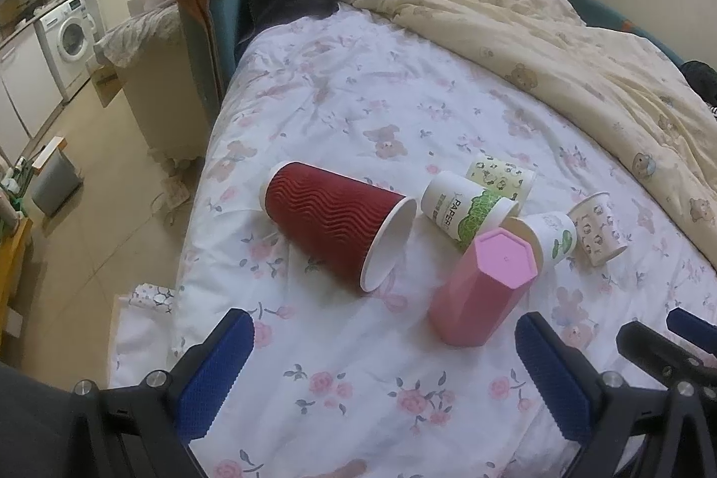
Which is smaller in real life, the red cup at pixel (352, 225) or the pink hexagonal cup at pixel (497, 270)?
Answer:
The pink hexagonal cup.
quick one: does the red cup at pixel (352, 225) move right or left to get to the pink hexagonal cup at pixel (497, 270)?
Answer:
Right.
